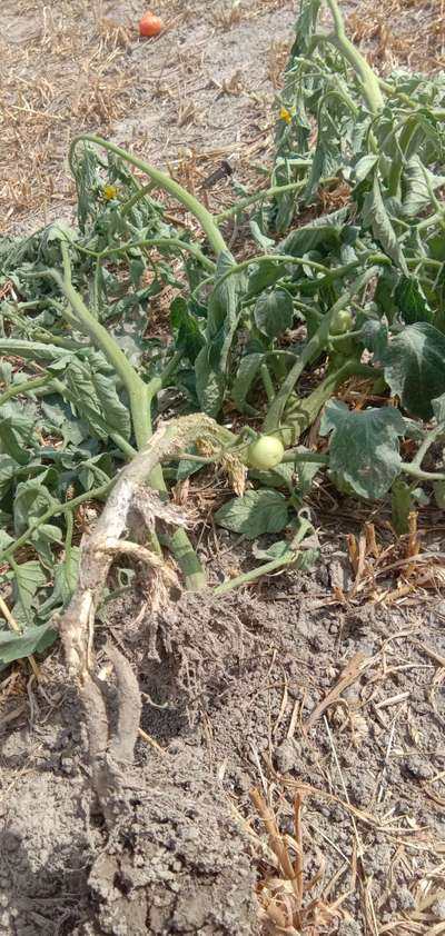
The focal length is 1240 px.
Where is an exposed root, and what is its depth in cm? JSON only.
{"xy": [89, 591], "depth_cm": 72.7}
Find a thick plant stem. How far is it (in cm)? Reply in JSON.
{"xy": [139, 414], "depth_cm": 93.2}
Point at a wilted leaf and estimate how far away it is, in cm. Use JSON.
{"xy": [383, 225], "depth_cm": 83.8}
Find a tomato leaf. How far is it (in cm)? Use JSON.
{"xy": [364, 447], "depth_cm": 83.5}
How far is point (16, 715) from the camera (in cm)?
87.8
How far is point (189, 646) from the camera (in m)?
0.801
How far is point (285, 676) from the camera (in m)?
0.837
